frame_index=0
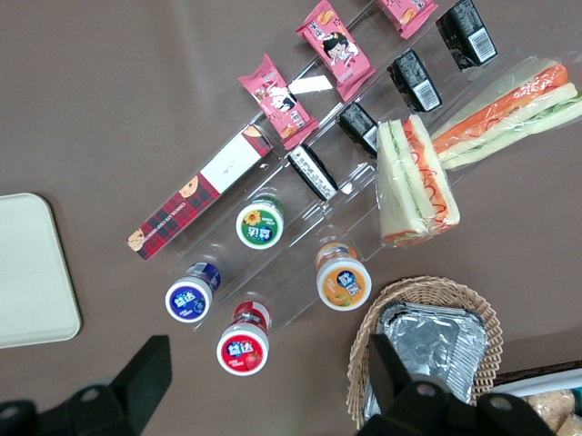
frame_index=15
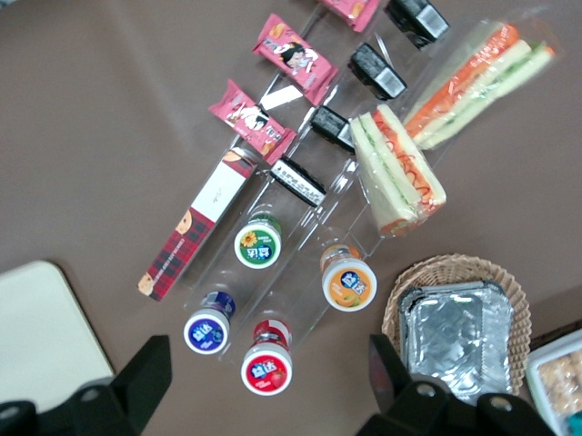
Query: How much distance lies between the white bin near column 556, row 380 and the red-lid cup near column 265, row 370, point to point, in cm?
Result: Close to 52.3 centimetres.
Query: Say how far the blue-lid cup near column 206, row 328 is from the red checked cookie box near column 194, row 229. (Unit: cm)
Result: About 13.2 centimetres, straight-line.
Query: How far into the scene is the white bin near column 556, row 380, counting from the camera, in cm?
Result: The camera is 58.2 centimetres from the white bin near column 556, row 380.
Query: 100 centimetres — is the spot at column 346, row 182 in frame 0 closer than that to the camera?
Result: Yes
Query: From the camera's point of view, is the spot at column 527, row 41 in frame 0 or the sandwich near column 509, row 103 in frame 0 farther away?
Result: The spot at column 527, row 41 in frame 0 is further.
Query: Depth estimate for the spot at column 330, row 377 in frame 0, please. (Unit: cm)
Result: 63.2 centimetres, roughly.
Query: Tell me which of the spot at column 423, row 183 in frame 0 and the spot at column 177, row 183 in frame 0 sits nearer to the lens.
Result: The spot at column 423, row 183 in frame 0, by the look of it.
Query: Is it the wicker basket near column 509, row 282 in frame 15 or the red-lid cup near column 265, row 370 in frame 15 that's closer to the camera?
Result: That's the red-lid cup.
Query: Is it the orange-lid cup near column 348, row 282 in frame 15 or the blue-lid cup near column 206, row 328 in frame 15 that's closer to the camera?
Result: The orange-lid cup is closer.
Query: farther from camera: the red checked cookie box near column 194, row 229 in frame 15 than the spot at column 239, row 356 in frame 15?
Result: No
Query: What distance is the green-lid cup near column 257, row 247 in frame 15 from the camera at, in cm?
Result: It's about 41.3 centimetres away.
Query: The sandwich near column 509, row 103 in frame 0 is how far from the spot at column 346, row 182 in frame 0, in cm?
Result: I get 26.8 centimetres.
